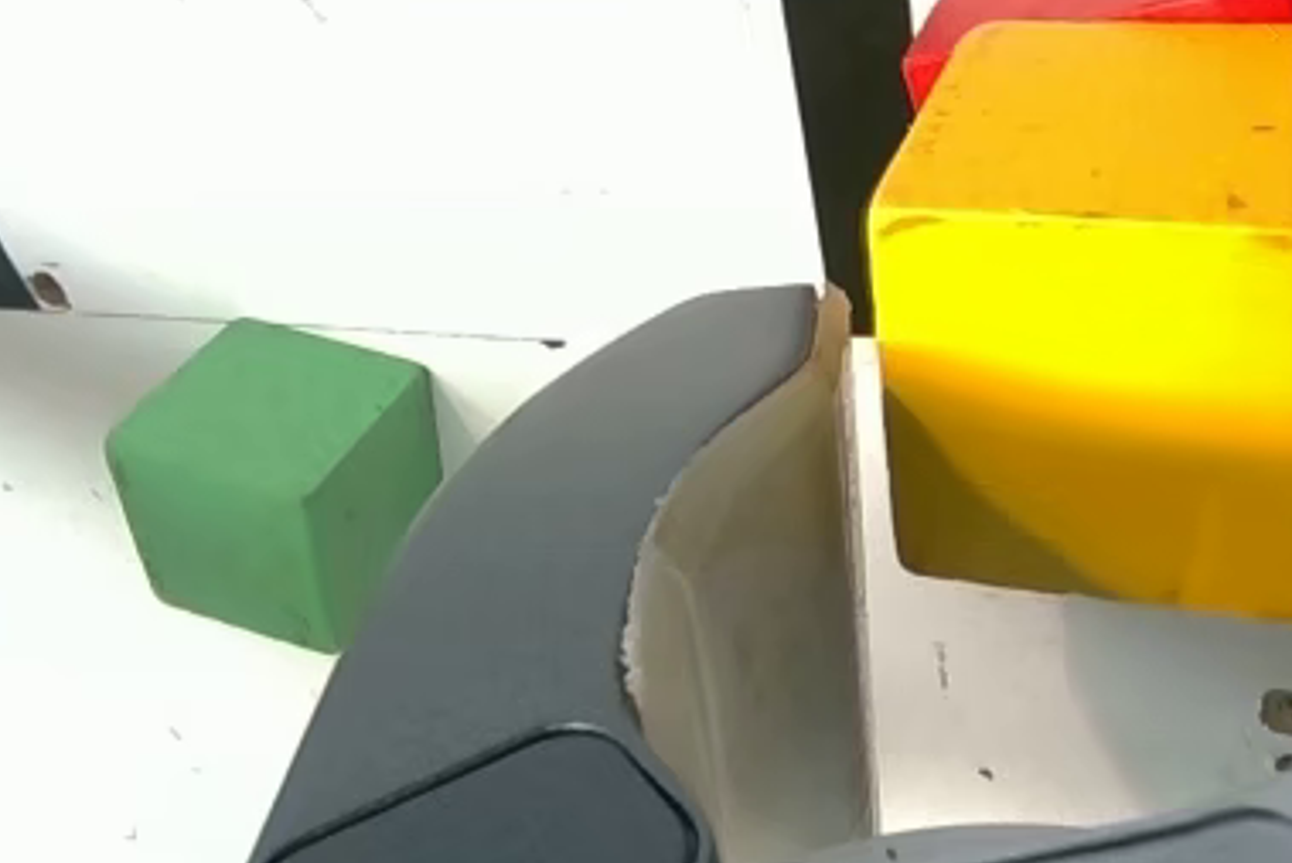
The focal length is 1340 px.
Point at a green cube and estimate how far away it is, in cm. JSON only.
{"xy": [274, 475], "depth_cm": 22.2}
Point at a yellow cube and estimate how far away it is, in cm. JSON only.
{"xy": [1136, 237], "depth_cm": 9.8}
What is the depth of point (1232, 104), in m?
0.110
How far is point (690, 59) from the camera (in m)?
0.192
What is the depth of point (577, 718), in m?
0.075
